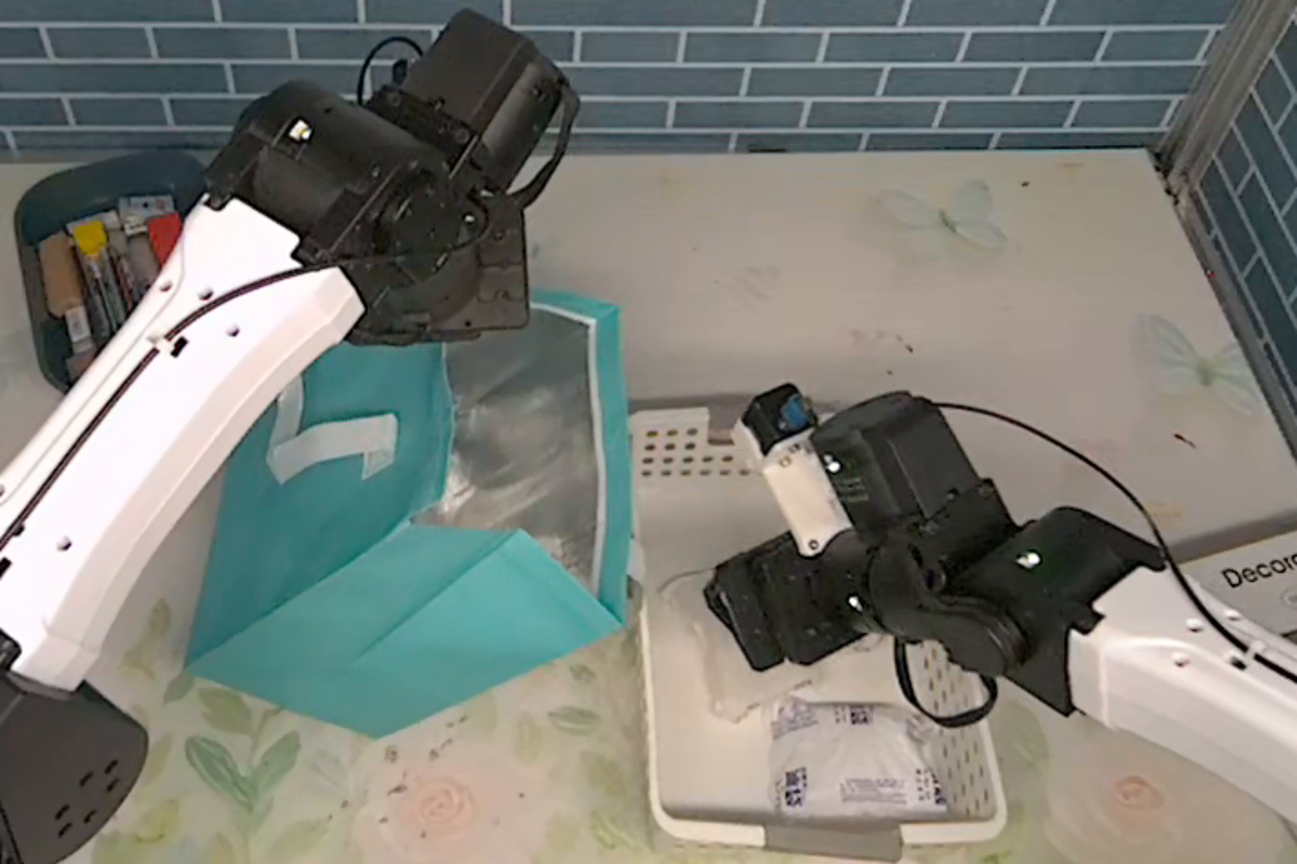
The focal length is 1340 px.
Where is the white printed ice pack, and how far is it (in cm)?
(830, 759), 85.5 cm
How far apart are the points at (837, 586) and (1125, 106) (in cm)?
72.9
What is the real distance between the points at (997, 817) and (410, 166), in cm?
55.6
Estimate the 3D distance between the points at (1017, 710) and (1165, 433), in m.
0.287
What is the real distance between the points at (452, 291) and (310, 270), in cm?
14.1
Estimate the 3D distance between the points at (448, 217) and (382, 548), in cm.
23.3
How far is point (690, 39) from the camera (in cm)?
117.3
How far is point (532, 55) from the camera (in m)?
0.584
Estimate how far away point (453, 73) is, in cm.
57.4
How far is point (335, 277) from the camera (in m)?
0.495
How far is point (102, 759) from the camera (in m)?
0.498
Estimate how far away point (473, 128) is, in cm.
57.0
